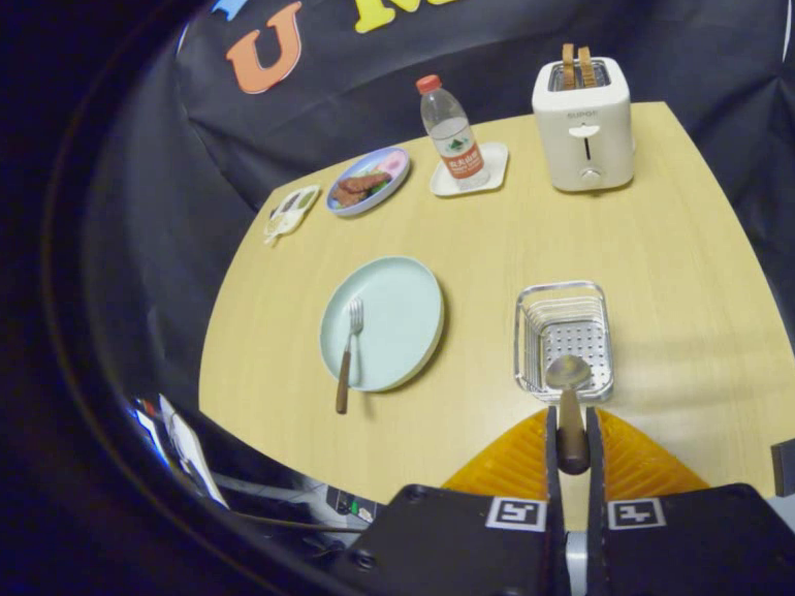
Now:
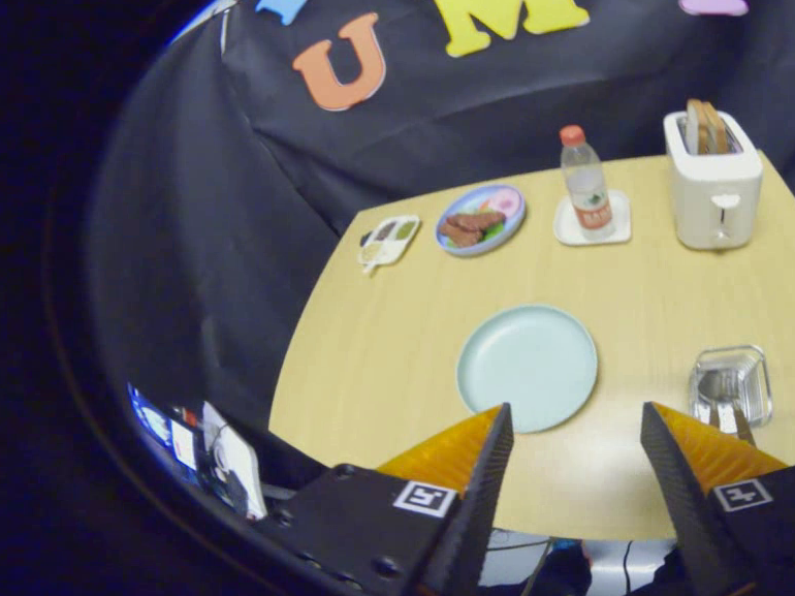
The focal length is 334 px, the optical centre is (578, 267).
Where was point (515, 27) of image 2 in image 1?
[419, 0]
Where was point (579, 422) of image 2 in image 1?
[427, 381]
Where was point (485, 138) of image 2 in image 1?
[386, 107]
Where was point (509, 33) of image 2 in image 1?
[413, 6]
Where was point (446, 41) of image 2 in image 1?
[356, 20]
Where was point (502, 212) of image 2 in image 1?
[388, 172]
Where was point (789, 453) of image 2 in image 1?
[679, 429]
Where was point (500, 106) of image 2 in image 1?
[400, 74]
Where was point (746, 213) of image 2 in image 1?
[616, 148]
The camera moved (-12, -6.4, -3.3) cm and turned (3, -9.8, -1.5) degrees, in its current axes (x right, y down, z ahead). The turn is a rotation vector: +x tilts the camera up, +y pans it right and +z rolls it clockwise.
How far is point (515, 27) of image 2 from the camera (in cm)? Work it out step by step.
Match in image 1: (419, 0)
Lens distortion: too large to triangulate
Depth by eye ≈ 53.4 cm
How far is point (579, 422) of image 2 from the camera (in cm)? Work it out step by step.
Match in image 1: (427, 381)
Lens distortion: too large to triangulate
Depth by eye ≈ 38.0 cm
